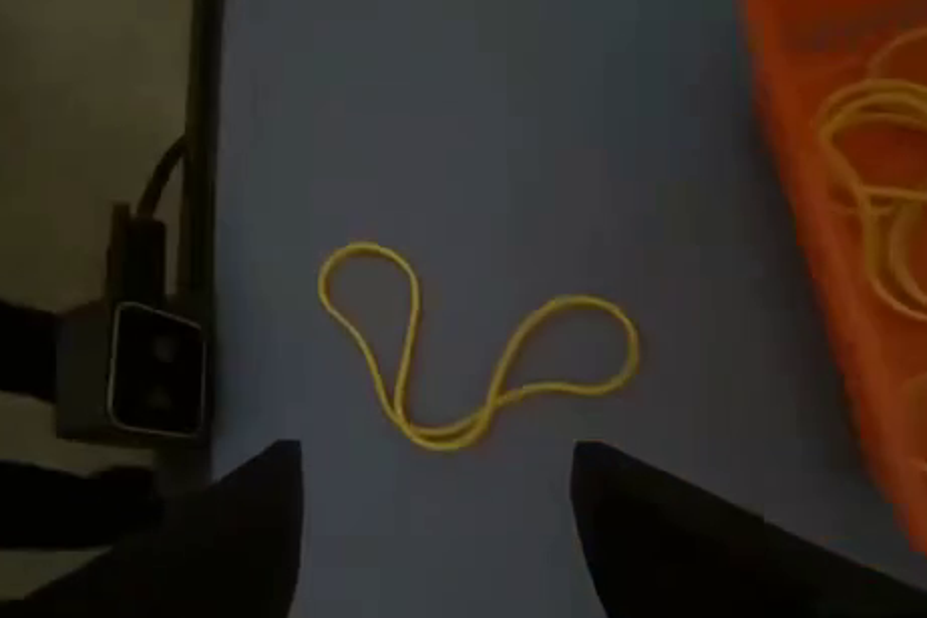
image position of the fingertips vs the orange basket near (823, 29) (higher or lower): lower
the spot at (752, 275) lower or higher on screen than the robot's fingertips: higher
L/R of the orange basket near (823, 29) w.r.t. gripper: right
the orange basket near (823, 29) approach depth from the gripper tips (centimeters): 10
